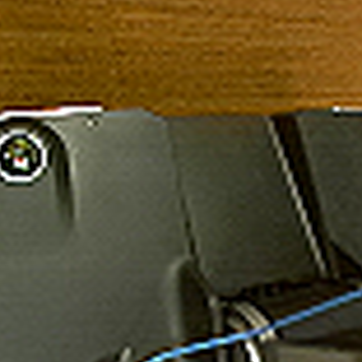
point (322, 248) rearward offset from the jointed bar at (359, 359): 240 mm
point (229, 197) camera depth: 549 mm
point (20, 99) distance from lens: 702 mm
distance to point (332, 187) minus distance to point (290, 327): 186 mm
the jointed bar at (359, 359) distance from point (20, 99): 620 mm
